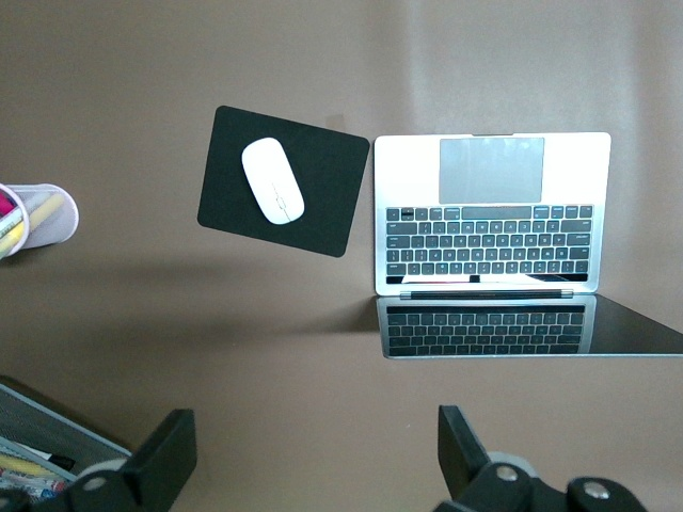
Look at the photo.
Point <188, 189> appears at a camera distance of 0.553 m.
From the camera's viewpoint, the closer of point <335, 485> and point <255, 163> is point <255, 163>.
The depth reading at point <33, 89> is 0.536 m.
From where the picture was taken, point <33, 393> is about 0.607 m away.
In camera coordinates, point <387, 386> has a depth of 0.591 m.
